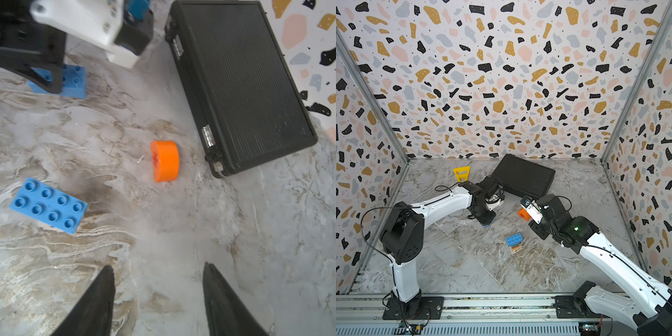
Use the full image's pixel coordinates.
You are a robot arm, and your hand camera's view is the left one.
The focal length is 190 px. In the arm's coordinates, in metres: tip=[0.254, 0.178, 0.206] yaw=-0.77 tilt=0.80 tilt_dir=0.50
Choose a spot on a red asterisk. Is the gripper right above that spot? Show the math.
Red asterisk: pixel (156, 160)
Where the gripper would land: (123, 244)
Offset right in the image ≈ 0.041 m
Offset up in the image ≈ 0.115 m
Image right, in the arm's axes = (cos(yaw), sin(yaw)) = (cos(-0.77), sin(-0.77)) = (0.718, -0.696)
Image up, in the arm's axes = (-sin(yaw), cos(yaw)) = (0.696, 0.718)
Move = offset right * image right + offset up * image up = 0.041 * (0.718, -0.696) + 0.115 * (0.696, 0.718) = (0.109, 0.054) m
Target = tip + move = (0.254, 0.178) + (0.109, 0.054) = (0.363, 0.232) m
Distance to move = sqrt(0.109^2 + 0.054^2) = 0.122 m
Lined up (within 0.02 m)? 0.122 >= 0.02, so no
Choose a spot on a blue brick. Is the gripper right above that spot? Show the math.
Blue brick: pixel (48, 204)
Where the gripper would land: (123, 244)
Offset right in the image ≈ -0.084 m
Offset up in the image ≈ 0.041 m
Image right, in the arm's axes = (cos(yaw), sin(yaw)) = (cos(-0.77), sin(-0.77)) = (0.718, -0.696)
Image up, in the arm's axes = (-sin(yaw), cos(yaw)) = (0.696, 0.718)
Move = offset right * image right + offset up * image up = -0.084 * (0.718, -0.696) + 0.041 * (0.696, 0.718) = (-0.032, 0.088) m
Target = tip + move = (0.254, 0.178) + (-0.032, 0.088) = (0.222, 0.266) m
Distance to move = sqrt((-0.032)^2 + 0.088^2) = 0.094 m
Lined up (within 0.02 m)? 0.094 >= 0.02, so no
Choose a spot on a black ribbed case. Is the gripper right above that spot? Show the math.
Black ribbed case: pixel (242, 87)
Where the gripper would land: (123, 244)
Offset right in the image ≈ 0.180 m
Offset up in the image ≈ 0.238 m
Image right, in the arm's axes = (cos(yaw), sin(yaw)) = (cos(-0.77), sin(-0.77)) = (0.718, -0.696)
Image up, in the arm's axes = (-sin(yaw), cos(yaw)) = (0.696, 0.718)
Move = offset right * image right + offset up * image up = 0.180 * (0.718, -0.696) + 0.238 * (0.696, 0.718) = (0.295, 0.046) m
Target = tip + move = (0.254, 0.178) + (0.295, 0.046) = (0.549, 0.224) m
Distance to move = sqrt(0.295^2 + 0.046^2) = 0.299 m
Lined up (within 0.02 m)? 0.299 >= 0.02, so no
